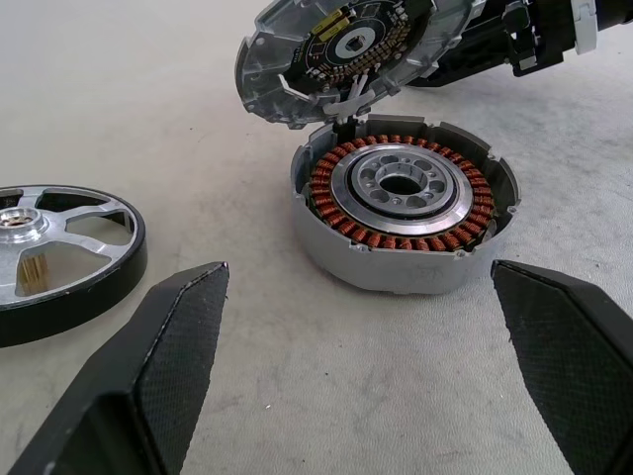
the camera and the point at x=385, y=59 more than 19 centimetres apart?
nope
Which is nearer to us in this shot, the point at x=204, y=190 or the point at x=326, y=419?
the point at x=326, y=419
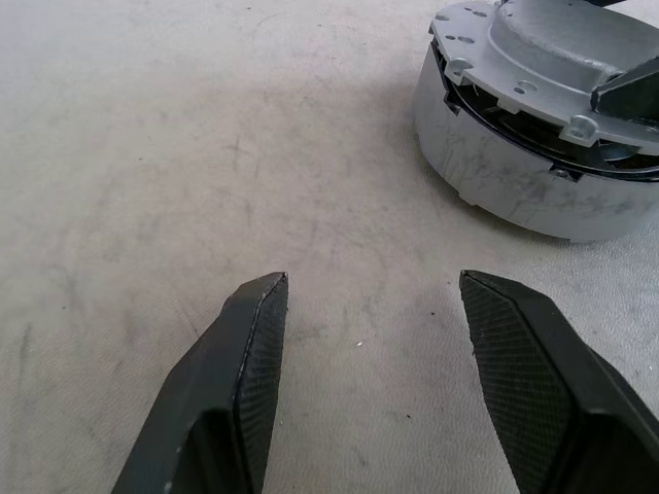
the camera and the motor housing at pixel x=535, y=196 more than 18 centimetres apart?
nope
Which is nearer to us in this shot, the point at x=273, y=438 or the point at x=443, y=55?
the point at x=273, y=438
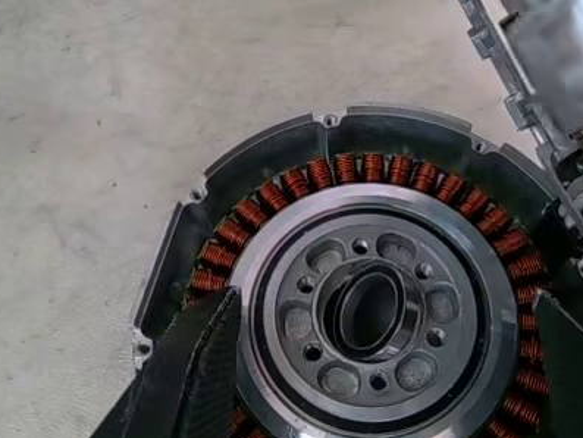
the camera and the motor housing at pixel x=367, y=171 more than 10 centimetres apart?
yep
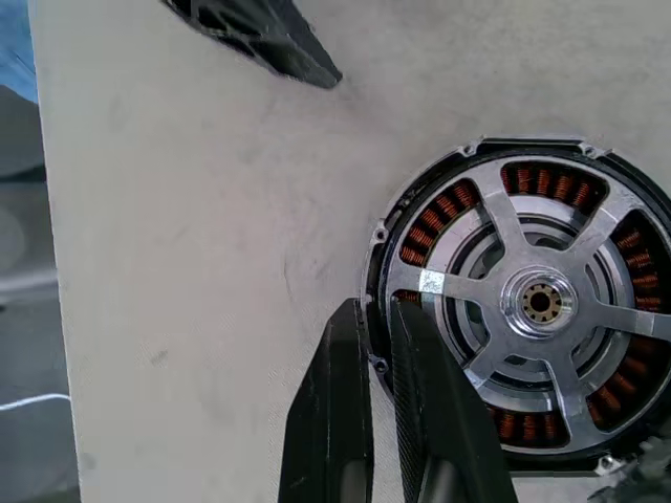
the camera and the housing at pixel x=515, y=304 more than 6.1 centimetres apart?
yep
